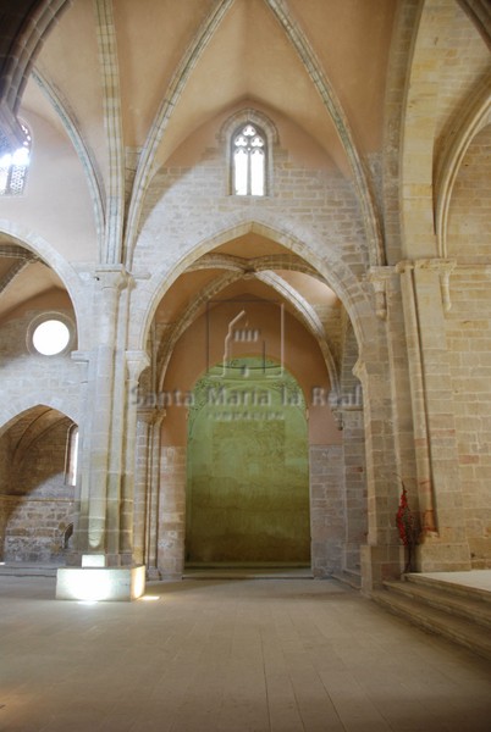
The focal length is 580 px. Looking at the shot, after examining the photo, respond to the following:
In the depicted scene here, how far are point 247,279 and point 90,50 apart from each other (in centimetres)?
754

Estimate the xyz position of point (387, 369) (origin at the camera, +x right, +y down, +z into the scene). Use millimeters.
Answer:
(2560, 55, 10508)

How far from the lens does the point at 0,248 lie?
1399 centimetres

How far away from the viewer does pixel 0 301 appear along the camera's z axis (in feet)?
52.4

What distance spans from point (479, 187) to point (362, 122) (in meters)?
2.62

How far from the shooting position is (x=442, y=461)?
30.7ft

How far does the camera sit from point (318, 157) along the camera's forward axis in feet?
39.4

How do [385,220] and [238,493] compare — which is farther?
[238,493]

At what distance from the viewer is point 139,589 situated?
9758 millimetres

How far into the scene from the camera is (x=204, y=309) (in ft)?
55.6

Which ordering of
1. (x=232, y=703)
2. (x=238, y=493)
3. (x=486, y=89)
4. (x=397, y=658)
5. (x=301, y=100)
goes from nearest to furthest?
1. (x=232, y=703)
2. (x=397, y=658)
3. (x=486, y=89)
4. (x=301, y=100)
5. (x=238, y=493)

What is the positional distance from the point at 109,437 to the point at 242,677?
657cm

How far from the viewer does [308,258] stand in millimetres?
11617

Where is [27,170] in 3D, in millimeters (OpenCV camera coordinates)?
(-4553, -4094, 12195)

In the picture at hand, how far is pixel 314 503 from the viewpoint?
15836 mm

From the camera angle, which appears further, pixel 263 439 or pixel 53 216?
pixel 263 439

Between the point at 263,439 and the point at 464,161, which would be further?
the point at 263,439

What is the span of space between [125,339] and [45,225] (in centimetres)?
308

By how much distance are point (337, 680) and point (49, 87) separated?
10.5 metres

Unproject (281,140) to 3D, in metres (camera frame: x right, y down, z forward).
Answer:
(0.75, -4.68, 12.12)

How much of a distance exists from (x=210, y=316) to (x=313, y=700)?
14.3 meters

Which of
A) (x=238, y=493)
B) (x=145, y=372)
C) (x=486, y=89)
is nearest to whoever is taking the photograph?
(x=486, y=89)

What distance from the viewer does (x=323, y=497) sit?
15.8 metres
